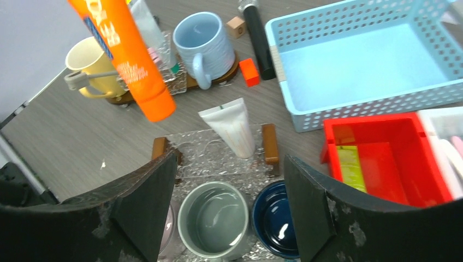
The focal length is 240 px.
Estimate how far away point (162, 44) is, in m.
0.426
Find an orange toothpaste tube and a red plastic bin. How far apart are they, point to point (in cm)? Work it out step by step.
Orange toothpaste tube: pixel (105, 15), depth ≈ 16.5 cm
Red plastic bin: pixel (402, 177), depth ≈ 33.6 cm
Gap across the image ≈ 36.5 cm
Depth gap = 33.6 - 16.5 = 17.1 cm
Total distance = √(gap across the image² + depth gap²) = √(36.5² + 17.1²) = 40.3 cm
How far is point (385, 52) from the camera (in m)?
0.446
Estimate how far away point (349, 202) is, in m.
0.072
